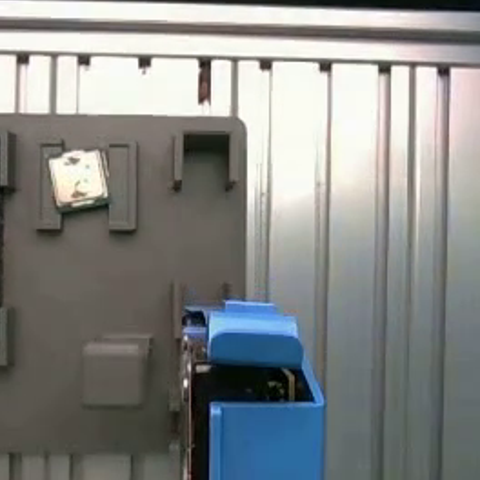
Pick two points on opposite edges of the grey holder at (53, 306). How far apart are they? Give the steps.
Real size ≈ 21.6 cm
Opposite edges: (82, 451), (85, 116)
Size in pixels = √((85 − 82)² + (451 − 116)²) = 335 px
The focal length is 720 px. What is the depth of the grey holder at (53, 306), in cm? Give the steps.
Distance from the camera = focal length × real size ÷ size in pixels = 720 × 21.6 ÷ 335 = 46.4 cm
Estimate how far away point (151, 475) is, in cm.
47.2
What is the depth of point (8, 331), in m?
0.449
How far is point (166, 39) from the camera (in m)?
0.474
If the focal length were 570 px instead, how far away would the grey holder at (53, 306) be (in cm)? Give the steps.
Distance from the camera = focal length × real size ÷ size in pixels = 570 × 21.6 ÷ 335 = 36.8 cm
